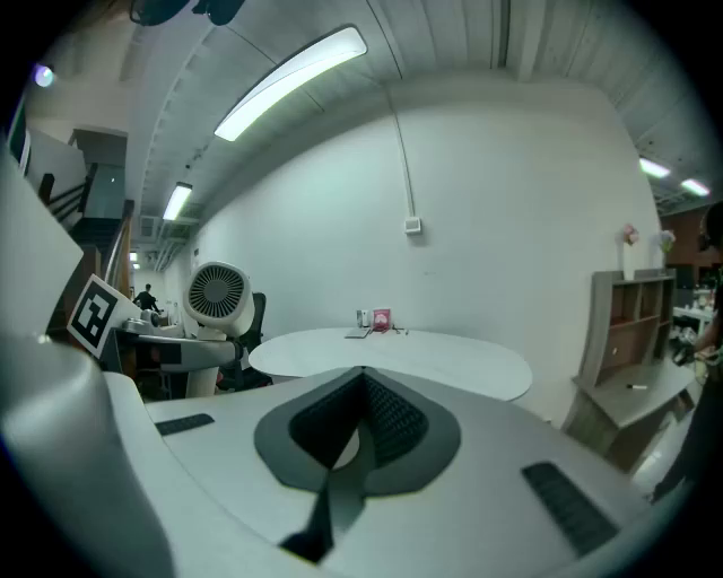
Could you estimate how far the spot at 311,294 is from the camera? Roughly 1.210 m from the viewpoint.
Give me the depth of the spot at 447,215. Looks like 0.803 m.
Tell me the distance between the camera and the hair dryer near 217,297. Around 0.145 m.
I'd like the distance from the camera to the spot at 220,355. Close to 0.138 m.
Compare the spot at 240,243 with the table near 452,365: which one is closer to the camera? I'd say the table near 452,365.
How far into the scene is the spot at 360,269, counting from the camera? 1.032 m.
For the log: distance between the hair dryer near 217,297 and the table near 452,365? approx 0.644 m
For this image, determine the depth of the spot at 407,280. Close to 0.921 m.
